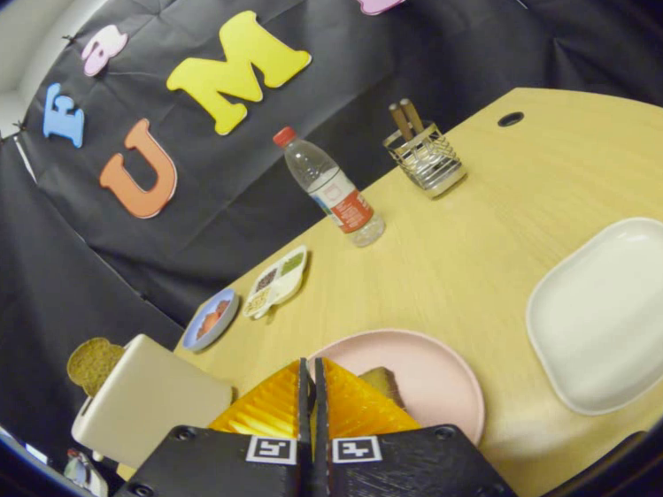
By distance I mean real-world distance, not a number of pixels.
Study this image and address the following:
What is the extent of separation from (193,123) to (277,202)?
0.392m

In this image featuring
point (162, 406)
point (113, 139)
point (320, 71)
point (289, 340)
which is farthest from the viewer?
point (113, 139)

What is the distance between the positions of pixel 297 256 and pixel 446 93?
2.132 feet

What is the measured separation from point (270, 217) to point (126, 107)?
0.701m

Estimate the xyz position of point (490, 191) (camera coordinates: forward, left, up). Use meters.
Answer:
(0.346, -0.223, 0.088)

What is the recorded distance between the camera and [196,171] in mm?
776

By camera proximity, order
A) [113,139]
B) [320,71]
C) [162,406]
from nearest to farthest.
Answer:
[162,406] < [320,71] < [113,139]

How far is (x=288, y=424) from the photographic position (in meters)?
0.084

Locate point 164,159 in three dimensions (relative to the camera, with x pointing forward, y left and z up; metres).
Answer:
(0.757, 0.536, 0.320)

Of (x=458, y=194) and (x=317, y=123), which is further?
(x=317, y=123)

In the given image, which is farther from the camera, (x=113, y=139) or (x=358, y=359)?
(x=113, y=139)

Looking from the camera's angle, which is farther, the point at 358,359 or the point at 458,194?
the point at 458,194

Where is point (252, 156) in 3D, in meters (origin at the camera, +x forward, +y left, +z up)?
(0.756, 0.225, 0.302)

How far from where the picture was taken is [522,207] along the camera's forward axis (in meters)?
0.277

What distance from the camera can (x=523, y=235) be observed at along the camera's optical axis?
0.247 meters

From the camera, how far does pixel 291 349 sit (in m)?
0.359

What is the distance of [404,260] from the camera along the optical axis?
36.5cm

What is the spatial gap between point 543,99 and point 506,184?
0.397 metres

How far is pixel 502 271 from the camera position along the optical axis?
23.7 centimetres

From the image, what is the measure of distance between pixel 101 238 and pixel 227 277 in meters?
0.561

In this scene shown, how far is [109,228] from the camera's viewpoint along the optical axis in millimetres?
831

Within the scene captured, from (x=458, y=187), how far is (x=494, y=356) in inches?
12.93

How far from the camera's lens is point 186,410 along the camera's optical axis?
0.245m
